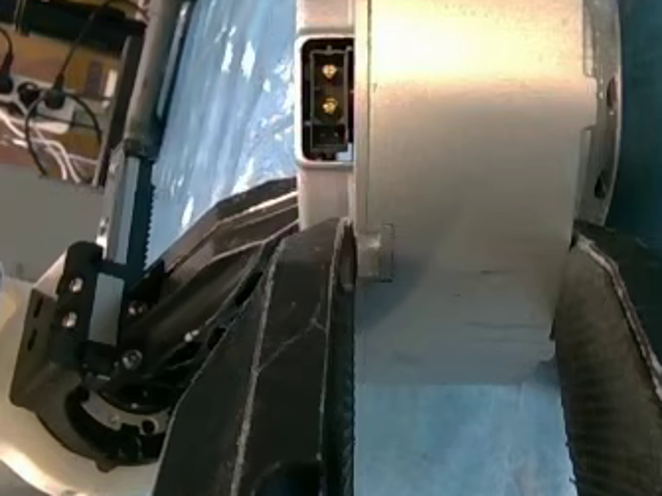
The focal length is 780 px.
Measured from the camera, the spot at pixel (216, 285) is 0.187 m away.
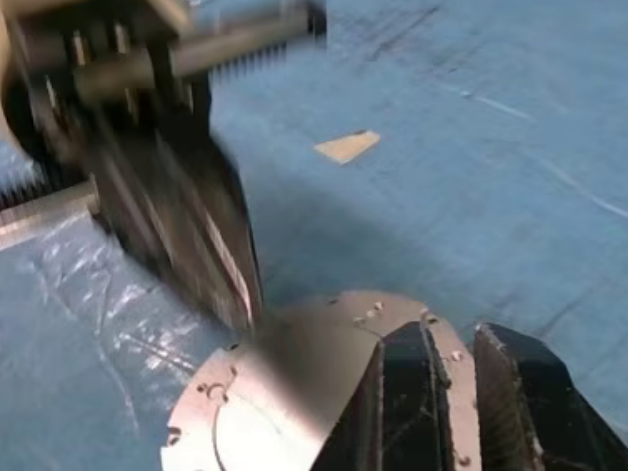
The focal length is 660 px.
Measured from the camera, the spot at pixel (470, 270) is 0.243 m away.
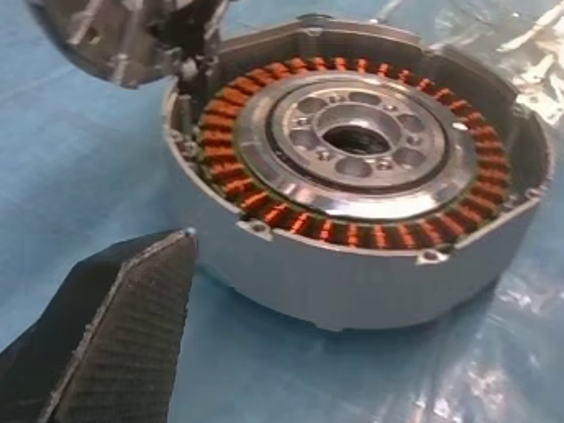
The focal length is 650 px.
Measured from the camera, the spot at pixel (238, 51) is 0.175 m away.
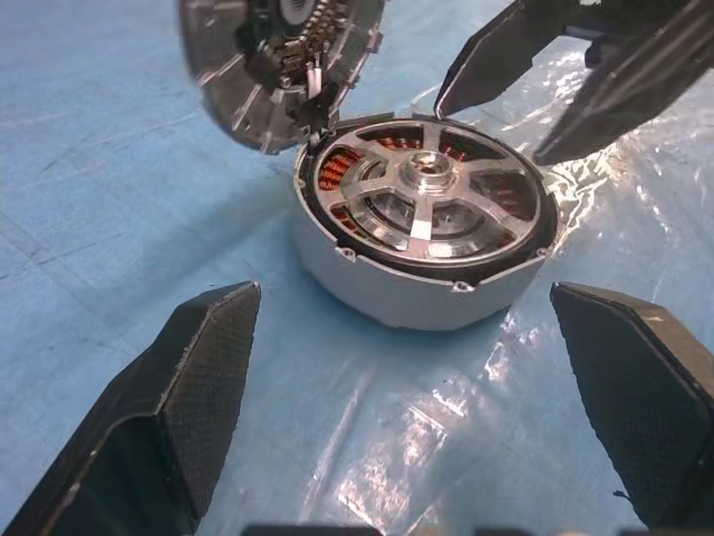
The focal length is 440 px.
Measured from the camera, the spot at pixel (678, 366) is 0.064 m away.
